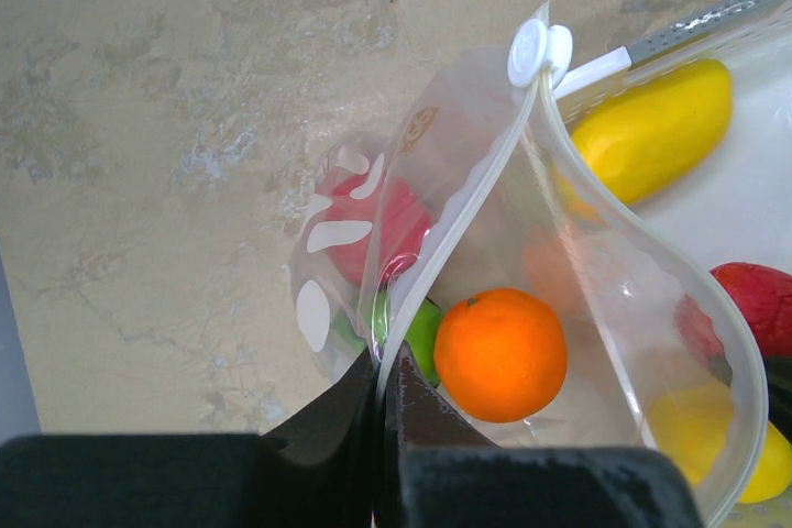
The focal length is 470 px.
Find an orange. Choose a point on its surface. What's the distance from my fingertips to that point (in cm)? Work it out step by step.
Where the fingertips would meet: pixel (388, 346), depth ≈ 14.8 cm
Orange: pixel (498, 354), depth ≈ 24.3 cm
Ahead = object depth - fingertip depth = 24.3 - 14.8 = 9.5 cm
Right of the fingertips ≈ 5.1 cm
Down from the fingertips ≈ 2.0 cm
Straight-line distance = sqrt(ahead^2 + right^2 + down^2) = sqrt(9.5^2 + 5.1^2 + 2.0^2) = 11.0 cm
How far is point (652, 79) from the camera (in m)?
0.274
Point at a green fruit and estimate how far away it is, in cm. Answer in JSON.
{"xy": [425, 325], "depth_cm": 28.2}
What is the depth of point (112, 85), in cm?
38.6
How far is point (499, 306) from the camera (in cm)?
25.6
